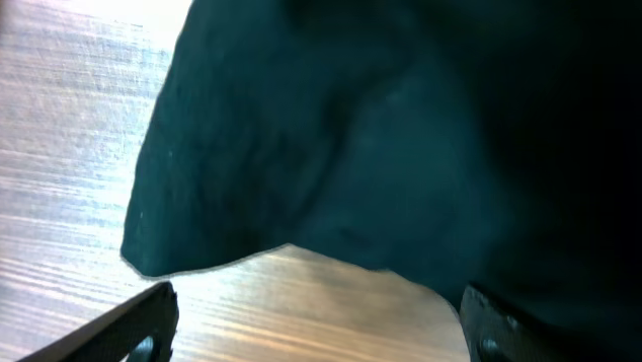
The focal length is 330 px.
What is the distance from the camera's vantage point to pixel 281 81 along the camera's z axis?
11.4cm

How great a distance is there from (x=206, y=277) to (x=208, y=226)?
0.033 meters

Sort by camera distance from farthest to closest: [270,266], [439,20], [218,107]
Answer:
1. [270,266]
2. [218,107]
3. [439,20]

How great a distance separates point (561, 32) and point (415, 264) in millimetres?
96

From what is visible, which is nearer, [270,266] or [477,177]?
[477,177]

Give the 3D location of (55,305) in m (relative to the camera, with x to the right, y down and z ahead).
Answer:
(-0.151, 0.071, 0.185)

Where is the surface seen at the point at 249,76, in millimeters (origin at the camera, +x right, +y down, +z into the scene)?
(-25, -36, 114)

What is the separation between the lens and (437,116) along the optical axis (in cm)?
11.4

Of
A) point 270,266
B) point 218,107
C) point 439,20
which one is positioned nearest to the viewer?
point 439,20

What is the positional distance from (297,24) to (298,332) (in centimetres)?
14.6

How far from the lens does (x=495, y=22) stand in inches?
3.86

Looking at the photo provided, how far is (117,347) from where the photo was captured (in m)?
0.069

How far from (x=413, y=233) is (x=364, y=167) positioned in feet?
0.116

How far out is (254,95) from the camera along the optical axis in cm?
11.7

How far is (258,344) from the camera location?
0.180m

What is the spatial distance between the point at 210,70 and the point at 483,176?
10.6 centimetres

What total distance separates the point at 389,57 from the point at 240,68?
5.0 centimetres

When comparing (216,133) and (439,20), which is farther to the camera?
(216,133)

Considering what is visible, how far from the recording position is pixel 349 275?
0.494 ft

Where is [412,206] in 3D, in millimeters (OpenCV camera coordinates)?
(36, 10, 129)

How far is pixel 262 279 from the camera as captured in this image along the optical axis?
158mm

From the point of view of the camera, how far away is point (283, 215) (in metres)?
0.138
